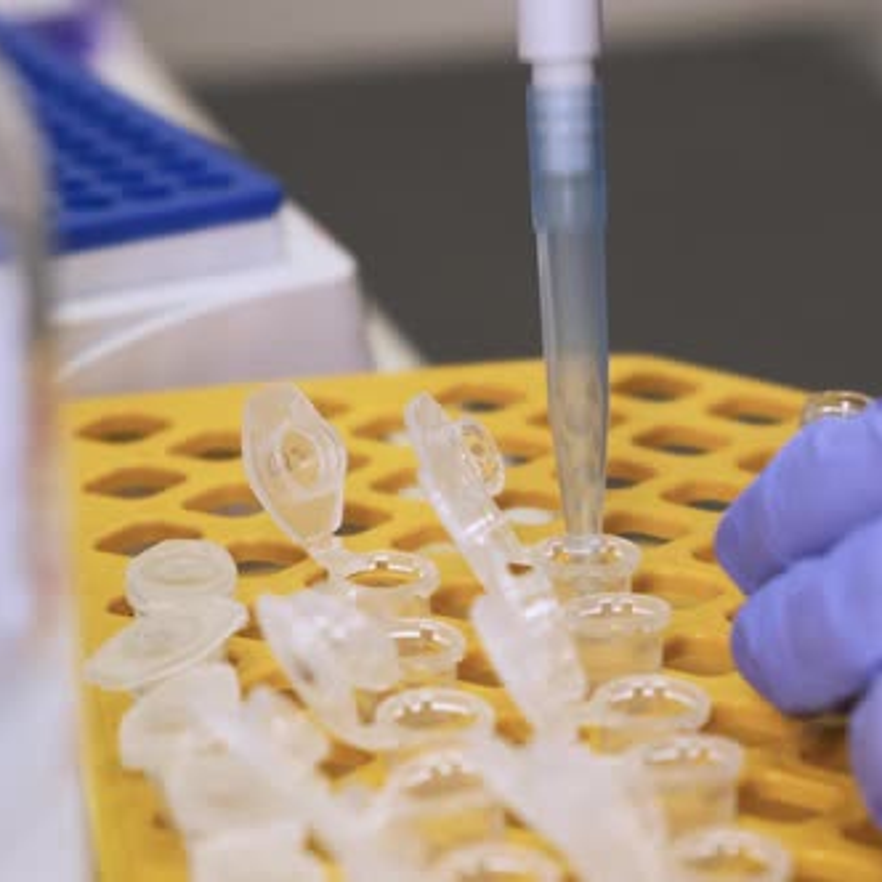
est. length of the open tube cap @ column 296, row 466 (inches) = 0.7
the open tube cap @ column 296, row 466 width estimate (inches) = 0.4
the open tube cap @ column 296, row 466 distance to camera (inches) = 11.6
